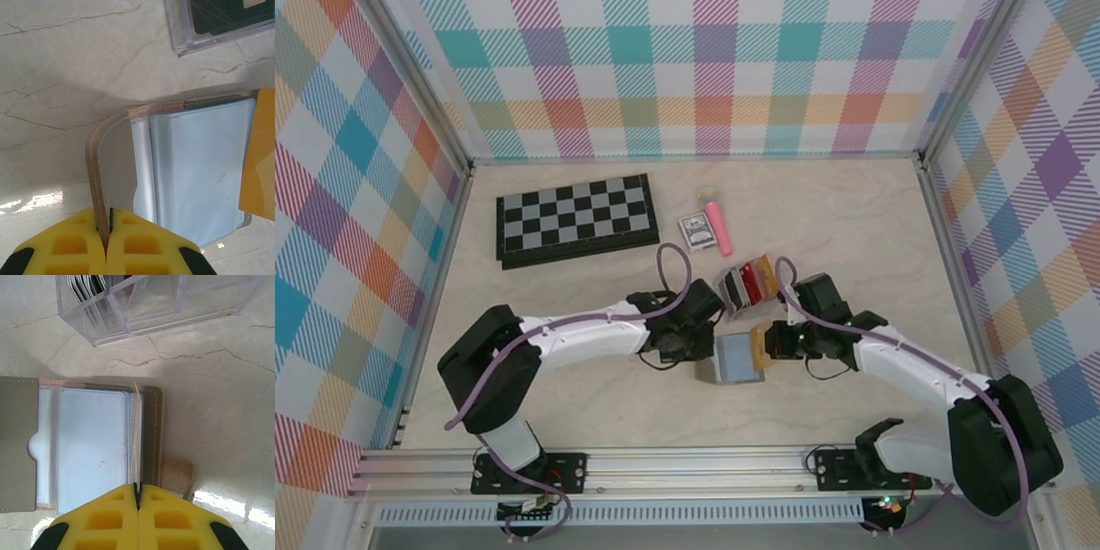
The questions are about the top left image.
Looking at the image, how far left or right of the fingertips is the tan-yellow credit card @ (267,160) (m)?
Approximately 0.102 m right.
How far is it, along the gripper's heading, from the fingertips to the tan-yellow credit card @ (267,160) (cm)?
Roughly 5.1 cm ahead of the tips.
